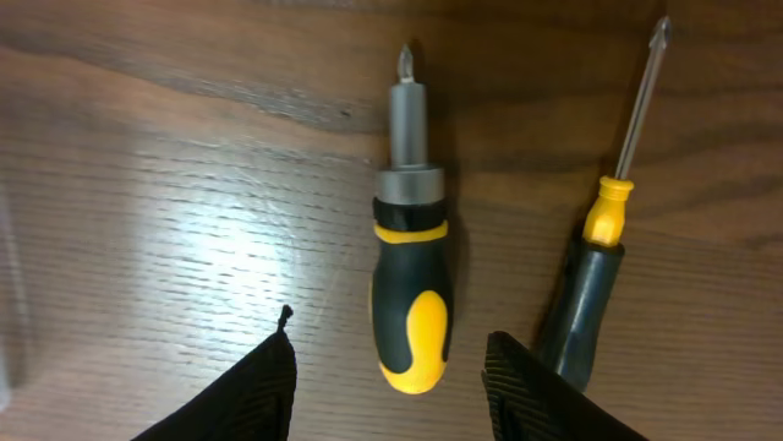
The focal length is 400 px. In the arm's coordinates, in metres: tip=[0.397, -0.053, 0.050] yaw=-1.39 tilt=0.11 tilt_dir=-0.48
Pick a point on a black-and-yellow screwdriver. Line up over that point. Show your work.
Black-and-yellow screwdriver: pixel (411, 299)
Spot straight below the gripper: (380, 284)
Error right in the image ≈ 0.011 m
Error up in the image ≈ -0.003 m
Image right, in the arm's axes = (cos(yaw), sin(yaw)) = (cos(-1.39), sin(-1.39)) = (0.180, -0.984)
Image up, in the arm's axes = (-sin(yaw), cos(yaw)) = (0.984, 0.180)
Move = error right * image right + error up * image up = 0.011 * (0.180, -0.984) + (-0.003) * (0.984, 0.180) = (-0.001, -0.011) m
Target = tip + move = (0.397, -0.053) + (-0.001, -0.011) = (0.396, -0.064) m
Length of the move = sqrt((-0.001)^2 + (-0.011)^2) = 0.011 m
Already lined up (within 0.02 m)? 0.011 < 0.02, so yes
